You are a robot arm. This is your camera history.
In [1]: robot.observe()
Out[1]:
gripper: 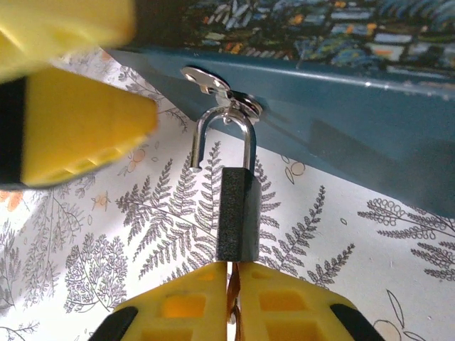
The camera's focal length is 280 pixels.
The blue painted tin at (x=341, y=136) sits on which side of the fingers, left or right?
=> The side of the gripper that the blue painted tin at (x=341, y=136) is on is the right.
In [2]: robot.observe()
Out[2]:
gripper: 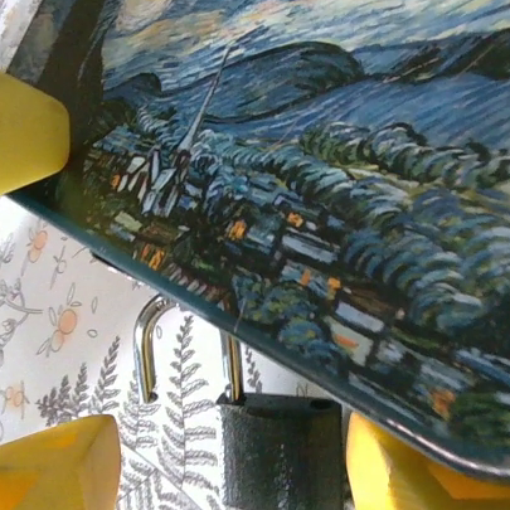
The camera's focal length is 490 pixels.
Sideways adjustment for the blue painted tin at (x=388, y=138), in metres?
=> Centering the tool tip on the blue painted tin at (x=388, y=138) calls for a sideways translation of 0.021 m right.
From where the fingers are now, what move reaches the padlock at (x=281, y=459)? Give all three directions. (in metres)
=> From the current fingertip position, the padlock at (x=281, y=459) is reached by moving 0.012 m right, 0.024 m down and 0.017 m forward.
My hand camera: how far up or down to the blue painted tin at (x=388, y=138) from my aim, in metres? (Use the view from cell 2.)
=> Looking through the wrist camera, the vertical separation between the gripper's forward line and the blue painted tin at (x=388, y=138) is 0.057 m up.
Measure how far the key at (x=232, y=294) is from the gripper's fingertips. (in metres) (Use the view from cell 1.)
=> Distance from the fingertips to the key at (x=232, y=294): 0.009 m.
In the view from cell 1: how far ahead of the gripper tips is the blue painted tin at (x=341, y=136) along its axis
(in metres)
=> The along-axis distance from the fingertips to the blue painted tin at (x=341, y=136) works out to 0.013 m.
